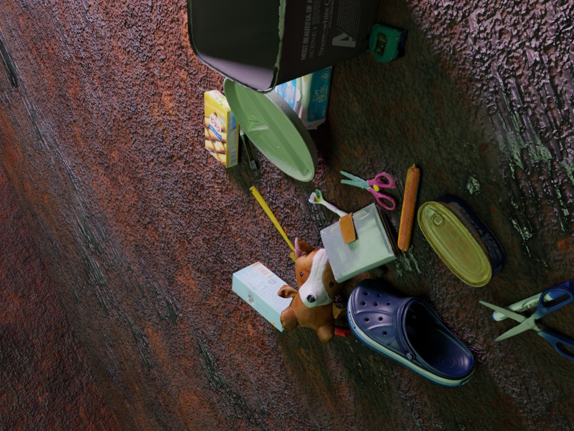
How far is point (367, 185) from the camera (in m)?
0.934
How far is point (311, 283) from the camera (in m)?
0.989
